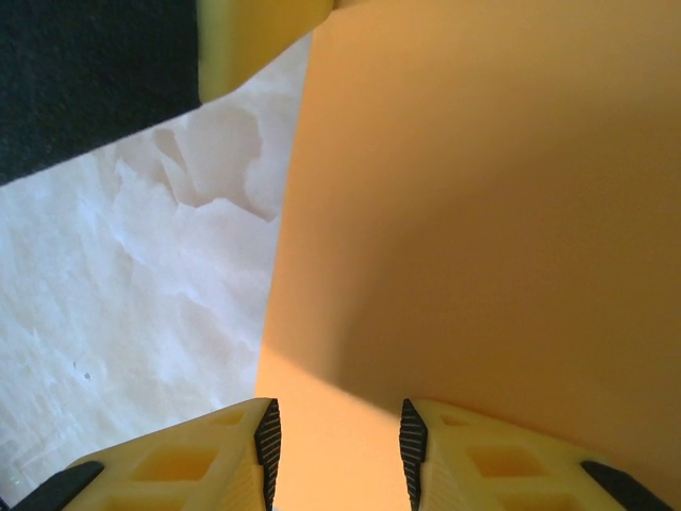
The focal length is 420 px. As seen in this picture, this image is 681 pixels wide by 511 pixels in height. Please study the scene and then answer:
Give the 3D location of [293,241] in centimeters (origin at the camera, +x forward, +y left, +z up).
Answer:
(10.0, 1.1, 0.5)

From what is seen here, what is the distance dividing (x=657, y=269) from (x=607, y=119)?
0.02 m

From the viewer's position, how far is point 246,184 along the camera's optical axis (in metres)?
0.10

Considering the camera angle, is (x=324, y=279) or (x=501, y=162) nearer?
(x=501, y=162)

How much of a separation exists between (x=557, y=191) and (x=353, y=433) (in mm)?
73

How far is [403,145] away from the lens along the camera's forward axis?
0.261 feet

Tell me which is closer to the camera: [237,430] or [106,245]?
[237,430]

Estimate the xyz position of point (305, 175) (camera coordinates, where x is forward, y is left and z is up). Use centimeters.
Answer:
(9.3, 0.8, 1.9)

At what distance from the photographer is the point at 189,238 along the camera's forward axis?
0.394 feet

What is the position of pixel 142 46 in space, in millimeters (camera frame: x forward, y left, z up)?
(49, 24, 26)

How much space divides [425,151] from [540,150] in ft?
0.06

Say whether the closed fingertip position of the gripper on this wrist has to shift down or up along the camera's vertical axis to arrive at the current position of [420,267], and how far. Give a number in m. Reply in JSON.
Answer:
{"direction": "up", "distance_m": 0.034}

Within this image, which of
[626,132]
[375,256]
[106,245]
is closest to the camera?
[626,132]

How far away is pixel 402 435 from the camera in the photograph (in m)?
0.09

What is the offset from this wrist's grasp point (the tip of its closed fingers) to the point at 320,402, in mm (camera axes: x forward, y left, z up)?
(14, 6, -1)

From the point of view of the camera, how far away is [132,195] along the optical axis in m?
0.13

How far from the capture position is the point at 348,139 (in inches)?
3.36

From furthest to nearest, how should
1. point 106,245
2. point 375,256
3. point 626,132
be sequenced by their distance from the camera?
point 106,245 → point 375,256 → point 626,132

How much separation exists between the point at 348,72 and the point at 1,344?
0.26 meters

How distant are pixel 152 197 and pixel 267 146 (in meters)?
0.05

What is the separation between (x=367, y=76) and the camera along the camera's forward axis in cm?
8.0

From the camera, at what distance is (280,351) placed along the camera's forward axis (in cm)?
11.1

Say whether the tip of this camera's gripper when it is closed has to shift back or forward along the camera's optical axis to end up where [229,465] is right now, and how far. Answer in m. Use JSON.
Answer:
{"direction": "back", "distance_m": 0.030}

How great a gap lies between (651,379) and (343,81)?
0.08 metres

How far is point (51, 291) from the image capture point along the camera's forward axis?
0.587ft

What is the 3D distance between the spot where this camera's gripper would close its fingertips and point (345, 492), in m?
0.03

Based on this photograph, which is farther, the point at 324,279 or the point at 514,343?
the point at 324,279
